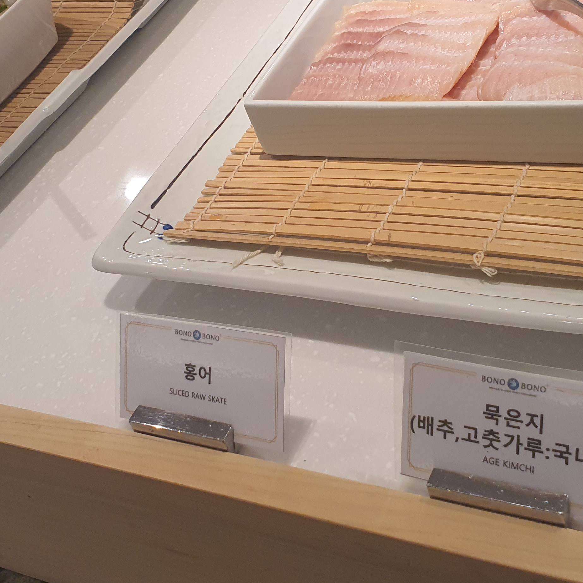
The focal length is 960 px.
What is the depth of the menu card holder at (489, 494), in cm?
36.8
